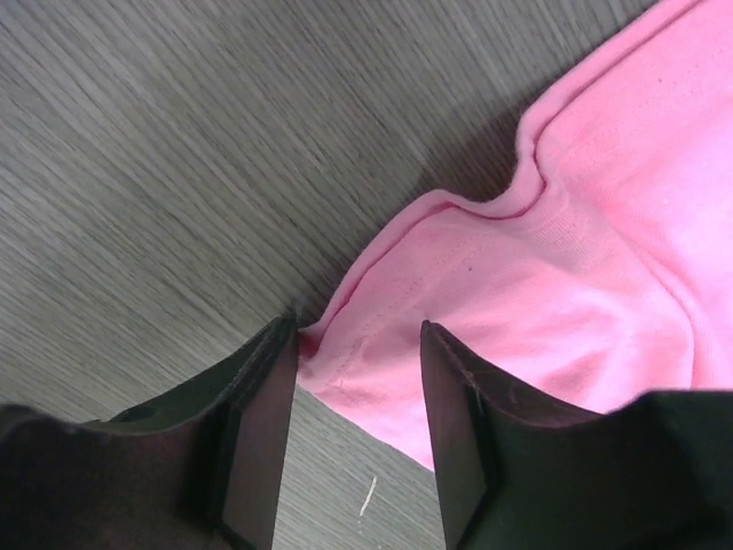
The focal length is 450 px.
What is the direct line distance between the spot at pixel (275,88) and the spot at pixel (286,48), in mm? approx 11 mm
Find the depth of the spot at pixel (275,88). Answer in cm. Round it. Around 12 cm.
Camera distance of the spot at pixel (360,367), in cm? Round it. That's 15 cm.
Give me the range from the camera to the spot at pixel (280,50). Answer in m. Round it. It's roughly 0.12 m from the lens.
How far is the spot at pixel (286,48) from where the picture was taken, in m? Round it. Approximately 0.12 m.
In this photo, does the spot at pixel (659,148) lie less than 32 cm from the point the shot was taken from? Yes
